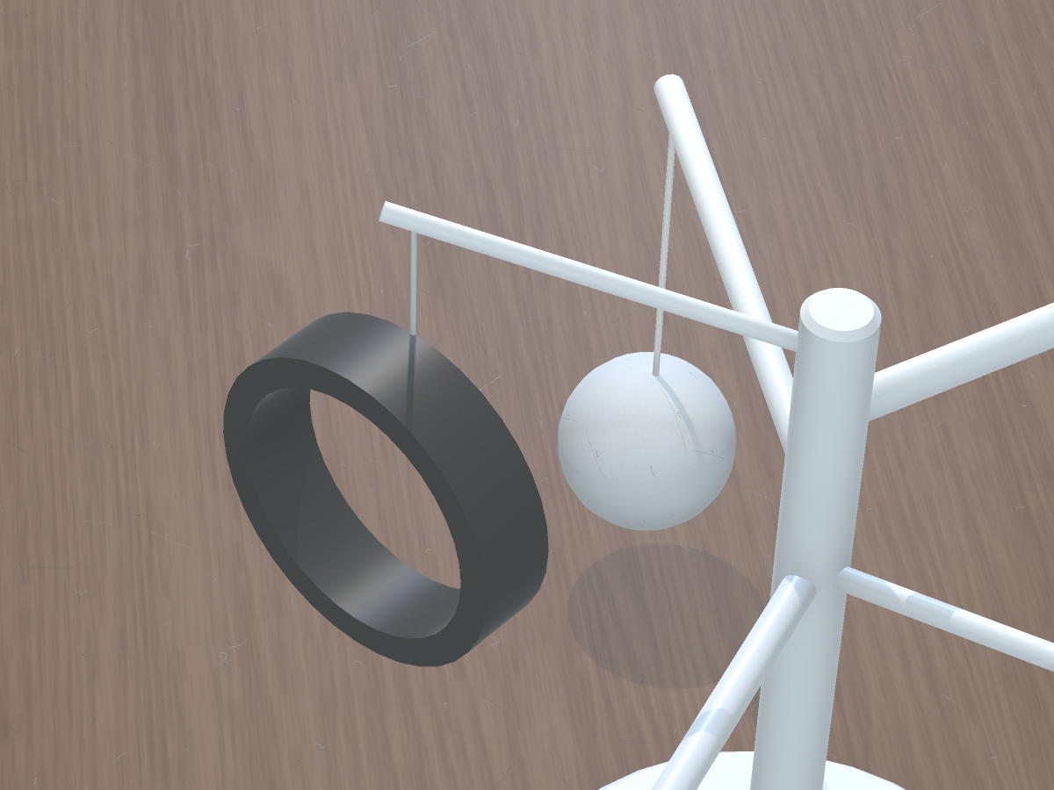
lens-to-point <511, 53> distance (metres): 1.41
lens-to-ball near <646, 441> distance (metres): 1.13
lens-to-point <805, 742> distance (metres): 1.00
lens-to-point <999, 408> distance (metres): 1.27
